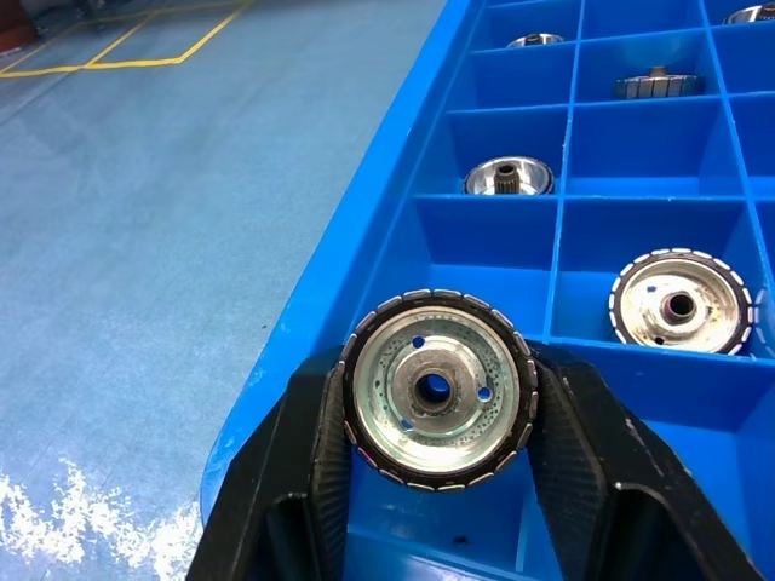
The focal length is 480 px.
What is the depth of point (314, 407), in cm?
7.9
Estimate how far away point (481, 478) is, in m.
0.084
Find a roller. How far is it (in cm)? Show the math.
Position in the image: (440, 387)
Edges: (438, 291), (438, 490)
Span in pixels = 490 - 291 = 199 px
True span ≈ 3.7 cm
Distance = focal length · true span / span in pixels = 480 · 3.7 / 199 = 8.9 cm
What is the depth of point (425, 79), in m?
0.201
